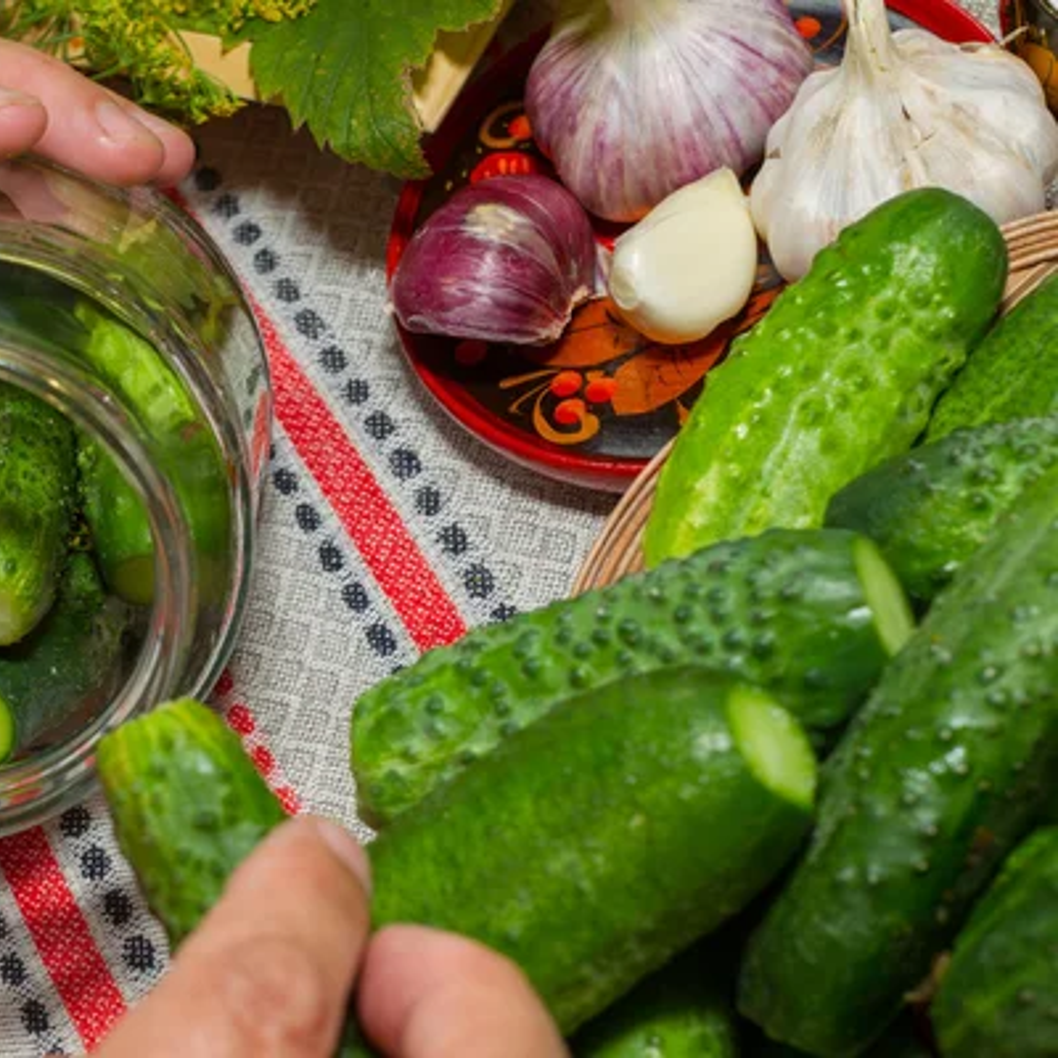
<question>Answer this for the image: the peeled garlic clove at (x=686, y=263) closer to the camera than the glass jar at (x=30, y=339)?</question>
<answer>No</answer>
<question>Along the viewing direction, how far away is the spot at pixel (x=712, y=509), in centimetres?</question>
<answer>38.0 cm or so.</answer>
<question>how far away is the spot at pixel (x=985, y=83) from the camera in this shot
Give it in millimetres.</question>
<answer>Depth: 425 mm.</answer>
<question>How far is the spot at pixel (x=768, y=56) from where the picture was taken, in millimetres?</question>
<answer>Estimated at 443 mm.</answer>
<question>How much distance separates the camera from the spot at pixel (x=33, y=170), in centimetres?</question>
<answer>The spot at pixel (x=33, y=170) sits about 39.7 cm away.</answer>
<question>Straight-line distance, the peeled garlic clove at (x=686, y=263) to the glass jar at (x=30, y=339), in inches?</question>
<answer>~4.9 in</answer>
